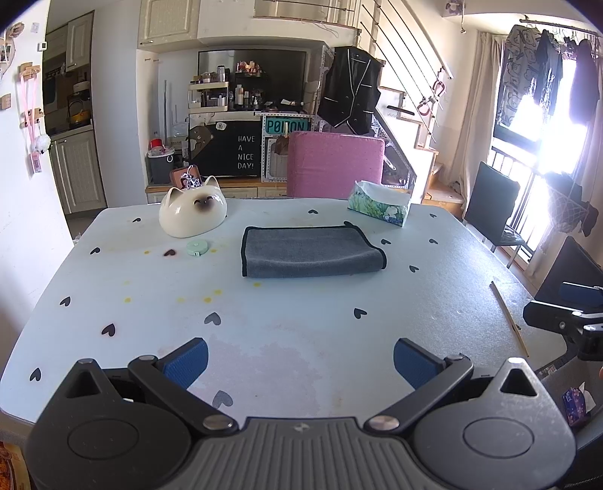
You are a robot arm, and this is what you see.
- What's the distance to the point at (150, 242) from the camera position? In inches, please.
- 23.8 inches
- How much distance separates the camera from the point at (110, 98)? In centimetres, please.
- 150.0 centimetres
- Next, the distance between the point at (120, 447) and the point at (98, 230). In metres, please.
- 0.803 metres
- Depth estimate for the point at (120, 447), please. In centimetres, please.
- 4.5 centimetres
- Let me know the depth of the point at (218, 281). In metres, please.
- 0.520 metres
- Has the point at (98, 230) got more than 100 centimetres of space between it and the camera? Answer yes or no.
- no
